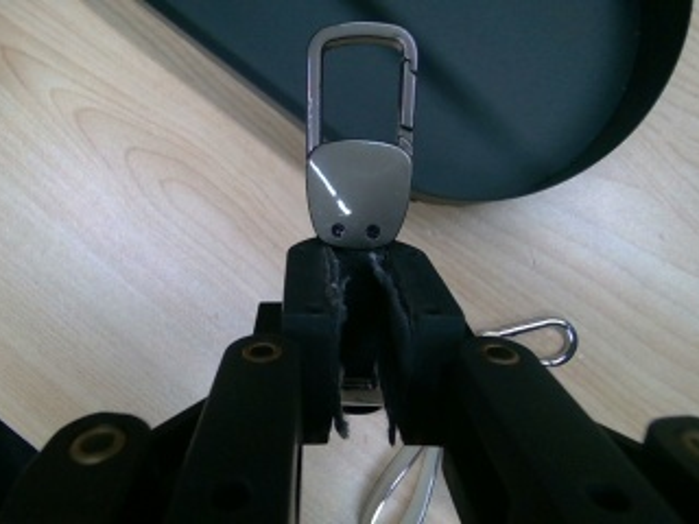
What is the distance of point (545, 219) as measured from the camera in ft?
0.703

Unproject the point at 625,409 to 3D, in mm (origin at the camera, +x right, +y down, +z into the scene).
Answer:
(122, 65, 219)

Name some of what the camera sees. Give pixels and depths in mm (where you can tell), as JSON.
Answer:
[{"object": "black oval tray", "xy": [617, 121], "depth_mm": 201}, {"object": "silver carabiner key clip", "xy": [361, 164]}]

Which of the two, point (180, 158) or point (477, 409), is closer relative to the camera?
point (477, 409)

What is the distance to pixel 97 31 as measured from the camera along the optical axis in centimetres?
20.4

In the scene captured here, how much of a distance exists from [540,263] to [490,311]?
0.030 m

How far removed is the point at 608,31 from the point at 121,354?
25.6 cm

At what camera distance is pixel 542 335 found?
0.216m

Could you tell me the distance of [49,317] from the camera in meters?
0.209

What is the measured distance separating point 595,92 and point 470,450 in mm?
193

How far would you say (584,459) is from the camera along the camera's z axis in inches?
2.12

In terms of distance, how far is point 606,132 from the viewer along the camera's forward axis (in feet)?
0.665

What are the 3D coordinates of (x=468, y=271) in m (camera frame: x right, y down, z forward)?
(0.052, 0.004, 0.214)

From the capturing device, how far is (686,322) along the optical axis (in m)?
0.218

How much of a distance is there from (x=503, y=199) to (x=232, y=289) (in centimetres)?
12.1

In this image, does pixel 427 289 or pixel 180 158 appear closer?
pixel 427 289

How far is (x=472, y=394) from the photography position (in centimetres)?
6.9
